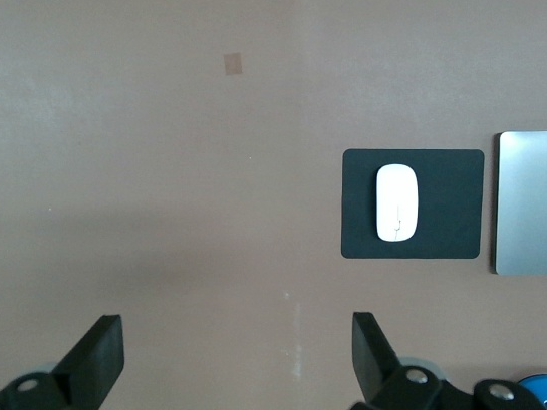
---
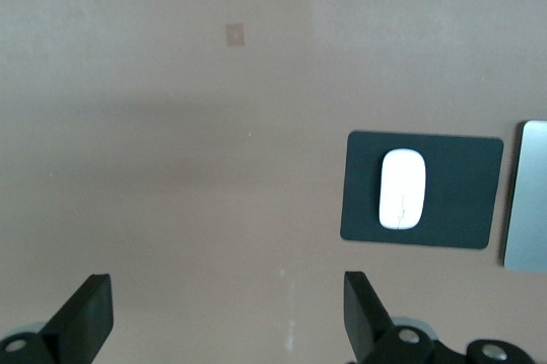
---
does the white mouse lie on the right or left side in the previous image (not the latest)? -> right
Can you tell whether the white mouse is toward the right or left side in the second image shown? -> right
